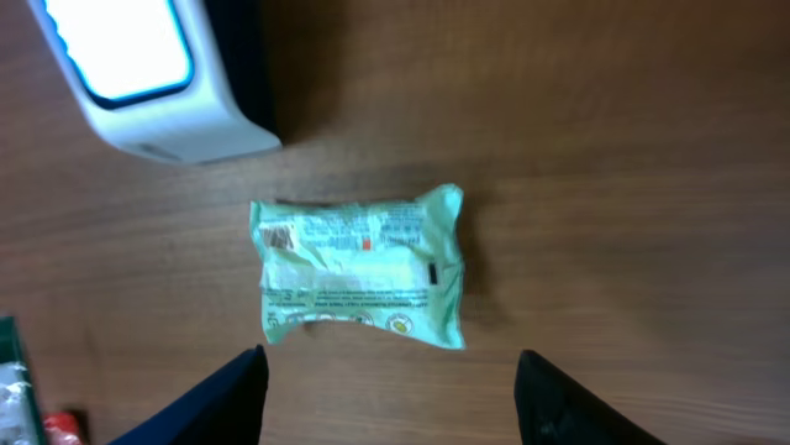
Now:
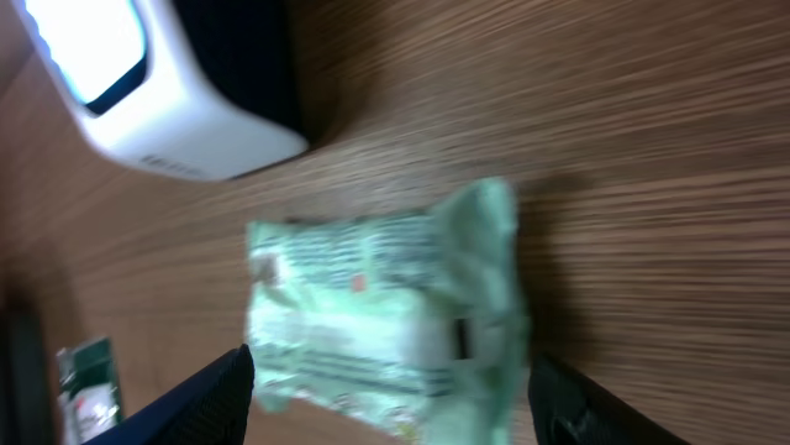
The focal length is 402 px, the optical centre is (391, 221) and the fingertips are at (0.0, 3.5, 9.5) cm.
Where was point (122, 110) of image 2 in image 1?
[144, 110]
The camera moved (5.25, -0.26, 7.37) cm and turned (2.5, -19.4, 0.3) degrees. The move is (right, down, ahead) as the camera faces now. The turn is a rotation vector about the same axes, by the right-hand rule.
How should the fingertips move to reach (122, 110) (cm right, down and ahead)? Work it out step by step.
In image 1: (144, 110)
Lens distortion: small
With the camera's turn undone = (144, 110) rotated by (-2.5, 19.4, -0.3) degrees = (305, 142)
Parallax in x = 305 - 122 = 183 px
Pixels from centre = 305 - 391 = -86 px
Depth = (focal length * move right - pixels from centre * move ahead) / parallax = (402 * 5.25 - (-86) * 7.37) / 183 = (2110.5 - (-633.82)) / 183 = 2744.32 / 183 = 15.0 cm
Right of the camera = (x - centre x) * depth / focal length = (122 - 391) * 15.0 / 402 = -10.0 cm
Down from the camera = (y - centre y) * depth / focal length = (110 - 221) * 15.0 / 402 = -4.1 cm
From the fingertips = (right, down, depth) - fingertips = (-10.0, -4.1, 15.0) - (0.0, 3.5, 9.5) = (-10.0, -7.6, 5.5) cm
Between the fingers? no
